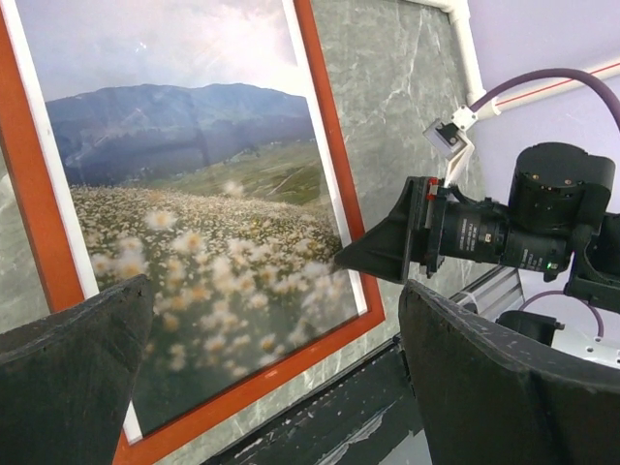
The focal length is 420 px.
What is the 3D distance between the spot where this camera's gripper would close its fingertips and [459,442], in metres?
0.08

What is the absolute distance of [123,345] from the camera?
0.390 ft

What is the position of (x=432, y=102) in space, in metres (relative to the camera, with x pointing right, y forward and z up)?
(0.195, 0.676, 0.208)

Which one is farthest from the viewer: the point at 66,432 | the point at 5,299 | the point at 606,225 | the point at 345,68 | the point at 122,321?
the point at 345,68

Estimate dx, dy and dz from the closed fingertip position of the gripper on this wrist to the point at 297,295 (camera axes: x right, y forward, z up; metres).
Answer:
(-0.001, 0.295, -0.049)

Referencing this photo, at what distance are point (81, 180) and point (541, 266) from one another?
39.6 cm

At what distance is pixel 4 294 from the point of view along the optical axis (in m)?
0.27

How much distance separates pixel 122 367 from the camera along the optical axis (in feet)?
0.39

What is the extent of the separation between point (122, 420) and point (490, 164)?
31.40 inches

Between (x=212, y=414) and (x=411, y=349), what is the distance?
27.6cm

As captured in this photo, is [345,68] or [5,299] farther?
[345,68]

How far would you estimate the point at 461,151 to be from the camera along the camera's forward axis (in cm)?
41.0

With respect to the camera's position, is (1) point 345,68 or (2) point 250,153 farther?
(1) point 345,68

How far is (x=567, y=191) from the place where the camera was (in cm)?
33.4

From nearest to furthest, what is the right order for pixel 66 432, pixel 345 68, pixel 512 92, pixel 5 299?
pixel 66 432
pixel 5 299
pixel 345 68
pixel 512 92

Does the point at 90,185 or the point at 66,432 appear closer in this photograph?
the point at 66,432

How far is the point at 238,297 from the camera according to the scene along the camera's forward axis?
1.301 feet

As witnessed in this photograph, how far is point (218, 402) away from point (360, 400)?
7.89 inches

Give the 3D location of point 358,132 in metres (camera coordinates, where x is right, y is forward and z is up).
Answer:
(0.063, 0.546, 0.130)

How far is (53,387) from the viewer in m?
0.08

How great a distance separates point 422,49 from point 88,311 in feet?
2.27

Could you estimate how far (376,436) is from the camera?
19.69 inches

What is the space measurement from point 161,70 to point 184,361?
0.26 metres

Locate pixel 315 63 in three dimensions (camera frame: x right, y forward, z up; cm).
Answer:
(0.6, 48.6, 19.6)

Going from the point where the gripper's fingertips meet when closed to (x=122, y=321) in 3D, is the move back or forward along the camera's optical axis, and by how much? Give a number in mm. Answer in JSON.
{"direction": "back", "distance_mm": 30}

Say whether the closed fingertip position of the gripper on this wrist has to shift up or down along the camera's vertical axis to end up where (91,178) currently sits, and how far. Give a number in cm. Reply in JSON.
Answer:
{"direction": "up", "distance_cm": 6.0}

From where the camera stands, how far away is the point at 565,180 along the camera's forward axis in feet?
1.09
